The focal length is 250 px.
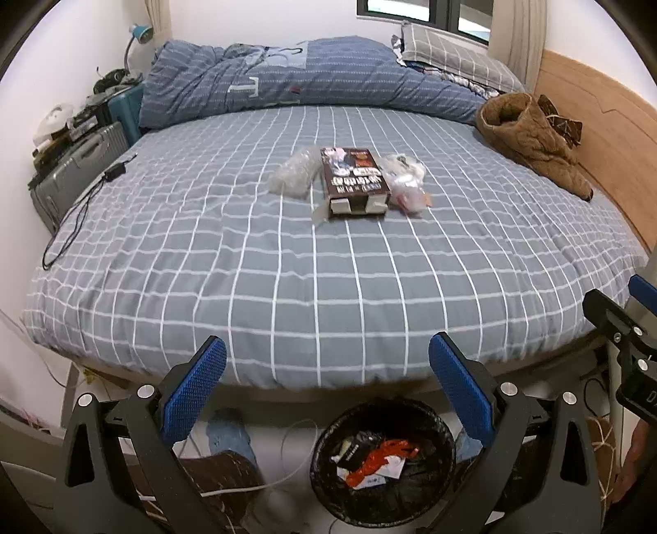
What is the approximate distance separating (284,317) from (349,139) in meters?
0.518

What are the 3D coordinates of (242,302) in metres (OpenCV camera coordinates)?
(-0.093, 0.036, 0.268)

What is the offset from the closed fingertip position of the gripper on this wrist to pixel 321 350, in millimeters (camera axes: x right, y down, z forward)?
(-5, 50, 123)

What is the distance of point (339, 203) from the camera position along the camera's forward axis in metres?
0.344

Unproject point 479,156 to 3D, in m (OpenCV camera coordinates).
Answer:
(0.446, -0.328, 0.582)

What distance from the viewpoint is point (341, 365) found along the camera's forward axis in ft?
0.831

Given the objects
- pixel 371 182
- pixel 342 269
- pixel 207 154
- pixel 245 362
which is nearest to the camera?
pixel 245 362

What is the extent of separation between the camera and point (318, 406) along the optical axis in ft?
2.159

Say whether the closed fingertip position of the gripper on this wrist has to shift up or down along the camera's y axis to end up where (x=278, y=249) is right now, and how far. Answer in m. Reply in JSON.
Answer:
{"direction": "up", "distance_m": 0.061}

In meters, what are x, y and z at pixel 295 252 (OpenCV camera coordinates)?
(-0.040, -0.022, 0.321)

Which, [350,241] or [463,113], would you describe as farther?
[463,113]

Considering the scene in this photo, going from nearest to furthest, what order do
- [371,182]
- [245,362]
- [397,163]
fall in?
[245,362]
[371,182]
[397,163]

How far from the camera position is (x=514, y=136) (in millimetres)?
538

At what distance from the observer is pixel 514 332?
0.261 metres

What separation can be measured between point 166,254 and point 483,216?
520 millimetres

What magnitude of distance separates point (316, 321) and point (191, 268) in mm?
179

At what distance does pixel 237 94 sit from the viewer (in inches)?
29.87

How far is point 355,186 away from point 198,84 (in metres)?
0.881

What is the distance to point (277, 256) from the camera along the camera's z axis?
312mm

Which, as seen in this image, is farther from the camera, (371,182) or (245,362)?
(371,182)

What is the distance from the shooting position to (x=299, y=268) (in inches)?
12.01

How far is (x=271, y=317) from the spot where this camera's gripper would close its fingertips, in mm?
144

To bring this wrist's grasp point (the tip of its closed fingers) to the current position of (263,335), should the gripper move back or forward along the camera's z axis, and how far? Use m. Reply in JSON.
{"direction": "forward", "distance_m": 0.124}

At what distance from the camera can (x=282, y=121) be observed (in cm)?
70.8

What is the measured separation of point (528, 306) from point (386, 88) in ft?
2.858

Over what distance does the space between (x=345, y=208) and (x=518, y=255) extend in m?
0.294

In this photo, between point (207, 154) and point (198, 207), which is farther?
point (207, 154)
